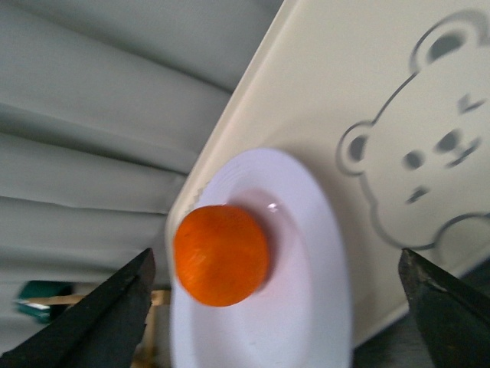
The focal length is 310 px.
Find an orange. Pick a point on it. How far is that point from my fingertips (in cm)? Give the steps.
Where the fingertips would meet: pixel (269, 256), depth ≈ 10.0 cm
Orange: pixel (220, 243), depth ≈ 20.1 cm
Forward = object depth − fingertip depth = 20.1 − 10.0 = 10.1 cm
Right of the fingertips ≈ -2.5 cm
Down from the fingertips ≈ 1.4 cm
Total distance = √(forward² + right² + down²) = √(10.1² + (-2.5)² + 1.4²) = 10.5 cm
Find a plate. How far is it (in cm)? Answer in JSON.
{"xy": [293, 323], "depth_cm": 20.7}
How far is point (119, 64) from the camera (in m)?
0.314
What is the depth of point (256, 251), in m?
0.213
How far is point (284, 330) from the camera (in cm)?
21.3
